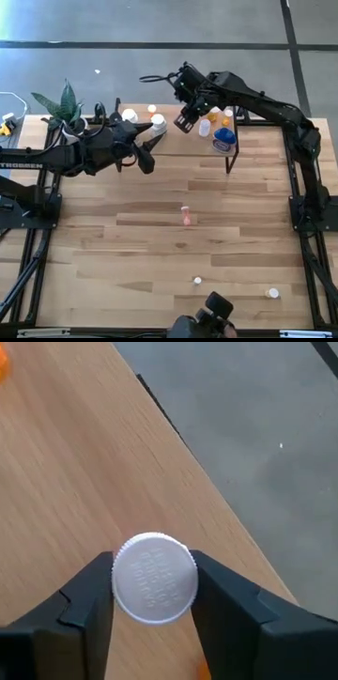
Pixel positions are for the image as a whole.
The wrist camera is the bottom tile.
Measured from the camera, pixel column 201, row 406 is 126.8 centimetres away.
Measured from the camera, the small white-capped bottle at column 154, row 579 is 8.9 centimetres away.
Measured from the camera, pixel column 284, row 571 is 128.3 centimetres away.
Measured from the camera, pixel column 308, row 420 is 141.3 centimetres away.
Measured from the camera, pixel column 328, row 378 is 147.2 centimetres away.
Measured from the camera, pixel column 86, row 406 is 15.2 centimetres away.
